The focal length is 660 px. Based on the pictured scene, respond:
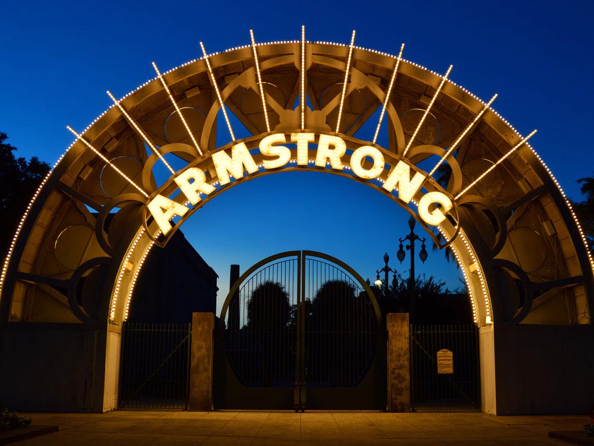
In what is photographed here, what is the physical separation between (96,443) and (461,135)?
12.5 metres

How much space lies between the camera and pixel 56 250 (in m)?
19.4

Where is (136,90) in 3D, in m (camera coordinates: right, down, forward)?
(-4.62, -3.82, 19.11)

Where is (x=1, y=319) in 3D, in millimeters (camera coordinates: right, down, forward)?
(-8050, 2620, 18120)

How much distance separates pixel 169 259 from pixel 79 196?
25014 millimetres

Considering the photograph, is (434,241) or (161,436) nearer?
(161,436)

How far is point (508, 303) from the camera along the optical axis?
732 inches

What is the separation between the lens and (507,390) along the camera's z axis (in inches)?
701

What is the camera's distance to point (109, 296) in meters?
18.3

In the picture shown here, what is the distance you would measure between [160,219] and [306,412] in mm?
6895

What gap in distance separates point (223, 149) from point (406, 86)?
580 cm

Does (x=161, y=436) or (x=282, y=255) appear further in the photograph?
(x=282, y=255)

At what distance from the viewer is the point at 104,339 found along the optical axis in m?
18.1

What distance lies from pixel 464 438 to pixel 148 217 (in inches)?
420

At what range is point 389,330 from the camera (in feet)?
63.4

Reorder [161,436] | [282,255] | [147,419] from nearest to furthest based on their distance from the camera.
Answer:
[161,436]
[147,419]
[282,255]

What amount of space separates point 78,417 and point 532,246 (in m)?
13.3

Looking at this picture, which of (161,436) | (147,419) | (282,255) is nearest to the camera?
(161,436)

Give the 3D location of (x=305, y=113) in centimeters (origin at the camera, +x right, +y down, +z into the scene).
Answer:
(25, -316, 1911)

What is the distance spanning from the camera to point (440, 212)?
1844cm

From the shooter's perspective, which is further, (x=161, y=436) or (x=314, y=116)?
(x=314, y=116)

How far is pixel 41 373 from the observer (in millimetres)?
18030

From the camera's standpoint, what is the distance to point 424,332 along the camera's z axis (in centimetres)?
1954
